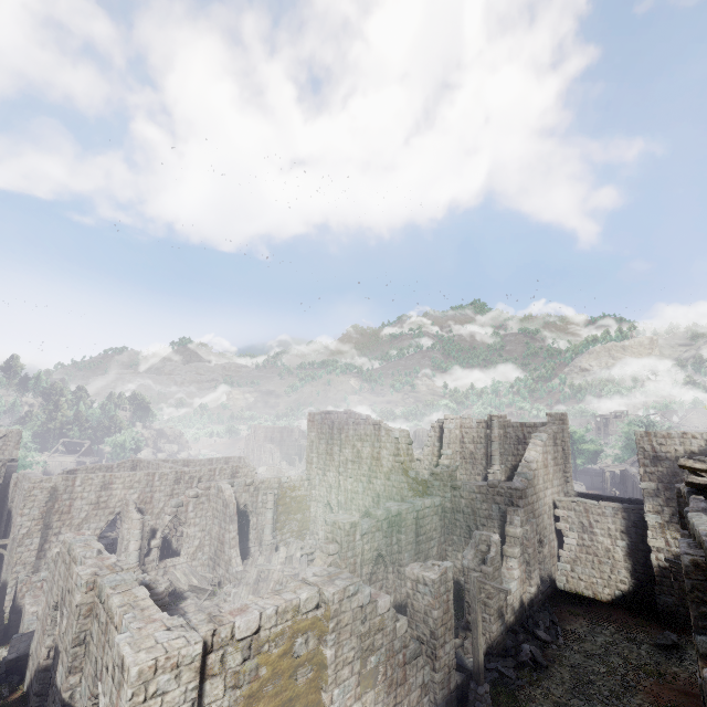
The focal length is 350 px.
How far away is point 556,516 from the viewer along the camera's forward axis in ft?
82.2

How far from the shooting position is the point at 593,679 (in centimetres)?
1475

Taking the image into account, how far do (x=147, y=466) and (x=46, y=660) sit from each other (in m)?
23.1

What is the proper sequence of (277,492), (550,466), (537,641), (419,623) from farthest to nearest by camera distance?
(277,492) → (550,466) → (537,641) → (419,623)

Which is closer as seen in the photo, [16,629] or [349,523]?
[349,523]

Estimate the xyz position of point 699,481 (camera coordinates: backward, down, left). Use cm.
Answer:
(-891, 321, -873)

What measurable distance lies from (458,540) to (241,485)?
17.0 metres

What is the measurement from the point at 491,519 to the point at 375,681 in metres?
13.7

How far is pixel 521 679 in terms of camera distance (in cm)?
1462

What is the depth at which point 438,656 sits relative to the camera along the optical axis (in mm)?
12695

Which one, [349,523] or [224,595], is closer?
[349,523]

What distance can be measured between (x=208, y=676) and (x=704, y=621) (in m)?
9.22

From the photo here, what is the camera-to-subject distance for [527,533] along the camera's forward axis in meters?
20.1

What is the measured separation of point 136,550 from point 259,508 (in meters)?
9.19

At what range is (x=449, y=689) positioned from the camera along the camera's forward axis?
42.4ft

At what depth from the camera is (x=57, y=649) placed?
1191 cm

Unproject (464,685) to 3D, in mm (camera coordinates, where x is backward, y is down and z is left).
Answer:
(-14180, 13316, -4453)

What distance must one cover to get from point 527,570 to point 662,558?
24.1ft

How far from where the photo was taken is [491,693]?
46.0 ft

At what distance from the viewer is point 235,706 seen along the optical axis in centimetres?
781

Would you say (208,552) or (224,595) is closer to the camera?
(224,595)

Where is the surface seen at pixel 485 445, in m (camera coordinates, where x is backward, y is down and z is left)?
(-32.38, 8.45, -12.09)

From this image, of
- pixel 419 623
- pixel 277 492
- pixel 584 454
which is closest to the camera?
pixel 419 623
